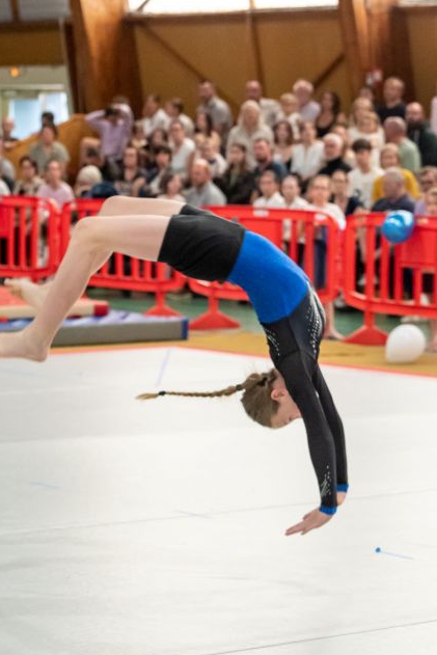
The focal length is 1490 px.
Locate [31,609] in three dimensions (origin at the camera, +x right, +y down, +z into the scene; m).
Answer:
(-0.59, 0.89, 4.76)

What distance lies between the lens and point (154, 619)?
15.4 ft

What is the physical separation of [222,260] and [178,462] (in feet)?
6.84

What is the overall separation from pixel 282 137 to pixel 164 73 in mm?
5878

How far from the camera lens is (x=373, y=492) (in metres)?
6.49

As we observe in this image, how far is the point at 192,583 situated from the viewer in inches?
200

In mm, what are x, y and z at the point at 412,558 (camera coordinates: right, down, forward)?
(697, 830, 5419)

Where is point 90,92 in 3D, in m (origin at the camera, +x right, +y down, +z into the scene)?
(-1.72, -3.16, 20.01)

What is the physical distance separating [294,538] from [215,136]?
34.6 ft

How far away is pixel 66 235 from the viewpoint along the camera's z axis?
12762 mm

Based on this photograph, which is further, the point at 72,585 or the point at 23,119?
the point at 23,119

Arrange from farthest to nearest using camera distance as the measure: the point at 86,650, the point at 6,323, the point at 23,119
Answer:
the point at 23,119
the point at 6,323
the point at 86,650

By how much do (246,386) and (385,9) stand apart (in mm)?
12548

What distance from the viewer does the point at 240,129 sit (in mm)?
15746

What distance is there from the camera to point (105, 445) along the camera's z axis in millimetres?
7511

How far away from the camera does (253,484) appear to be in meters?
6.65

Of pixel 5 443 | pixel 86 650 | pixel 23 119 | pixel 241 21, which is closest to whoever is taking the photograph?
pixel 86 650

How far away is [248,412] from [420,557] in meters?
0.83

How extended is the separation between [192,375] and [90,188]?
6232 millimetres

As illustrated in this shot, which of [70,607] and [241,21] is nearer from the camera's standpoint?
[70,607]

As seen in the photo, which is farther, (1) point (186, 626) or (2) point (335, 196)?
(2) point (335, 196)

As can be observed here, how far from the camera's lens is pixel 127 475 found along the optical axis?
676 centimetres

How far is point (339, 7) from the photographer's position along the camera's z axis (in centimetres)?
1672
